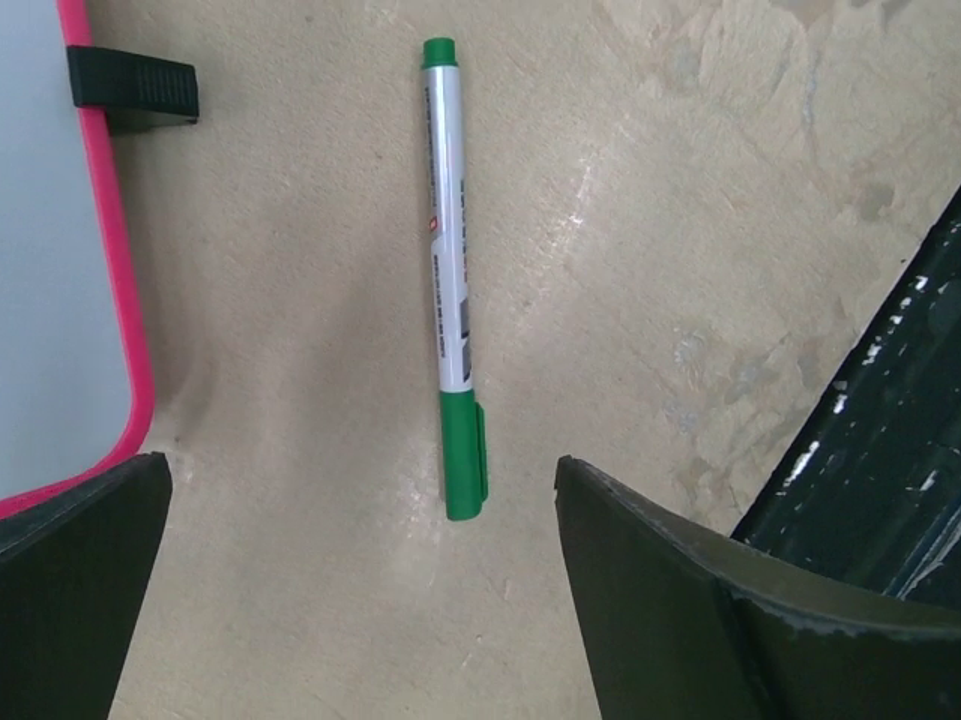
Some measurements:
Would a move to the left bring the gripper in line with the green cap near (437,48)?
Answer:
no
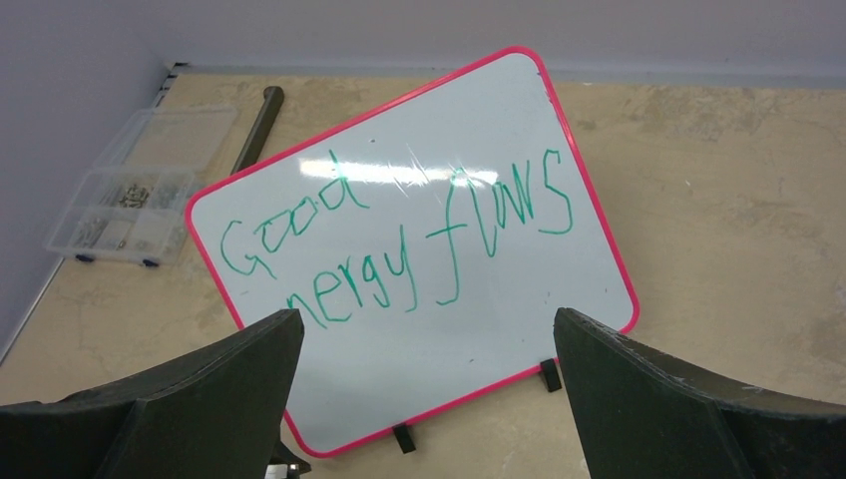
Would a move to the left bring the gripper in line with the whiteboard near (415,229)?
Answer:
yes
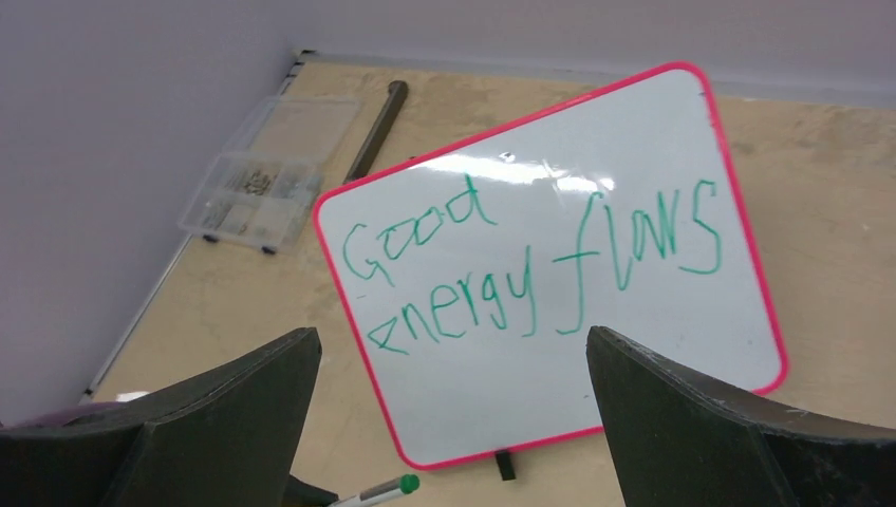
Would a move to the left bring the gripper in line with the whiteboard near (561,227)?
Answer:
no
